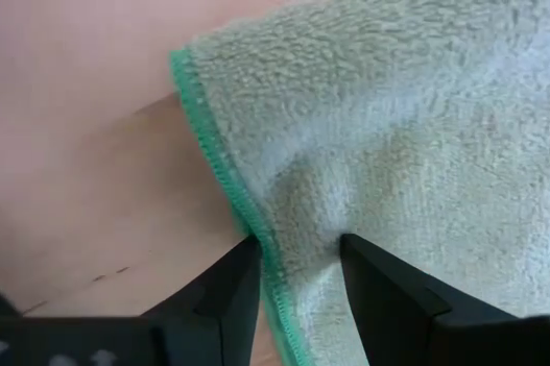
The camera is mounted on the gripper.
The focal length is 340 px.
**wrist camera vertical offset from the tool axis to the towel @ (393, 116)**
Up by 4.2cm.

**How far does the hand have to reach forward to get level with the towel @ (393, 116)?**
0.6cm.

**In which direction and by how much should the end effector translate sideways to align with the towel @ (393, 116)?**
Right by 2.7cm.

